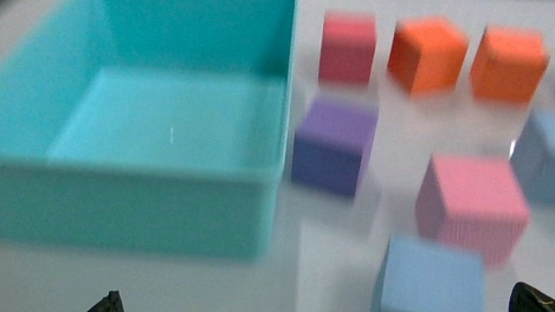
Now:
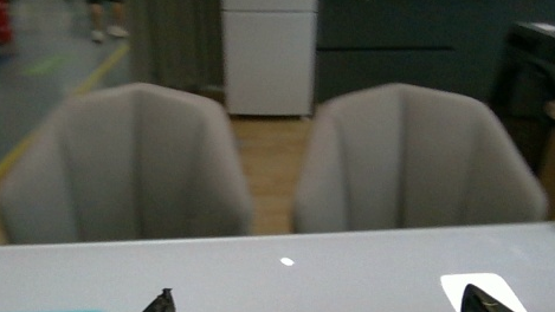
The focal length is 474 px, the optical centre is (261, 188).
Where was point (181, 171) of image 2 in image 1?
out of view
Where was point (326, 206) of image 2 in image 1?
out of view
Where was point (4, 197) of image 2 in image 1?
out of view
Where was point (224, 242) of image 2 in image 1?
out of view
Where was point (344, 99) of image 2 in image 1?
out of view
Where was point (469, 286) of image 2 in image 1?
on the gripper
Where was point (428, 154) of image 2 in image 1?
out of view
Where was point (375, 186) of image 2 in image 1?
out of view
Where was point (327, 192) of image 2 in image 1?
out of view
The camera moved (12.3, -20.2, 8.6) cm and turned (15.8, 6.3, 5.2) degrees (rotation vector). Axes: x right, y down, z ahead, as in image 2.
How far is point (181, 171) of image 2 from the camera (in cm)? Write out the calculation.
Same point in image 1: out of view, so can't triangulate
Depth by eye ≈ 93.7 cm
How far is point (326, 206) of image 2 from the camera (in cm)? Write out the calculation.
Same point in image 1: out of view, so can't triangulate
Depth by eye ≈ 91.7 cm
